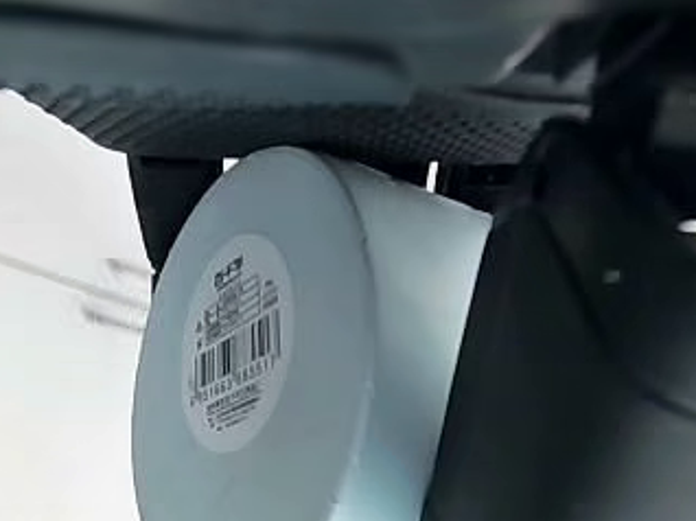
distance from camera to the spot at pixel <500, 257>	58mm.
measured distance the spot at pixel <500, 257> to the spot at pixel <176, 103>	45mm.
the spot at pixel <364, 377> distance from viewpoint	70mm.
the spot at pixel <86, 325> depth estimate	649mm.
the spot at pixel <683, 101> observed depth	49mm.
